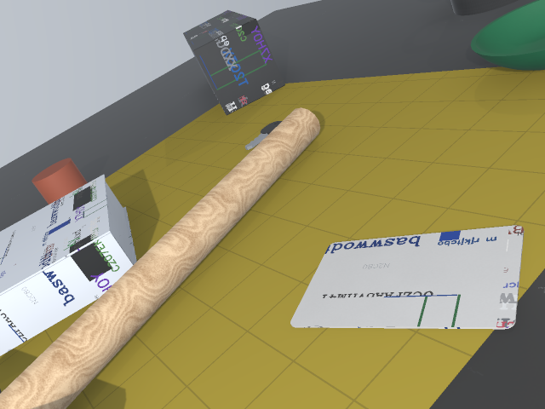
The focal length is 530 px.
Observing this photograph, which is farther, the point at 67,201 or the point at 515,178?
the point at 67,201

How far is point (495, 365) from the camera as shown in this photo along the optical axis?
16.0 centimetres

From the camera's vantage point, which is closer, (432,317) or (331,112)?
(432,317)

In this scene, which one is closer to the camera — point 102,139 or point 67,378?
point 67,378

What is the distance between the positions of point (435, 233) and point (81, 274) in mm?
199

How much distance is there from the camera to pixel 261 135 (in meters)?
0.424

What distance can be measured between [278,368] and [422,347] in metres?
0.055

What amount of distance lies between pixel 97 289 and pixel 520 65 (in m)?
0.277

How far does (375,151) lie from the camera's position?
0.318 meters

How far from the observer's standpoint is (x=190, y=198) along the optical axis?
385 millimetres

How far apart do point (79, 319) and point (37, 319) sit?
78mm

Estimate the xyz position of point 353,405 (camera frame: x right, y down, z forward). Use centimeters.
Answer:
(2.6, 6.5, 17.0)

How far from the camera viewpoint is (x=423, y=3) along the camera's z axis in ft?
1.880

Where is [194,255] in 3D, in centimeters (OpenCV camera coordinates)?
(-4.1, 2.7, 27.9)

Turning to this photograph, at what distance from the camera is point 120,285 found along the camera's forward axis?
255mm

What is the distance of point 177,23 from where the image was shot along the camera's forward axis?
3.393 meters

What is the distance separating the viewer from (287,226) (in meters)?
0.287
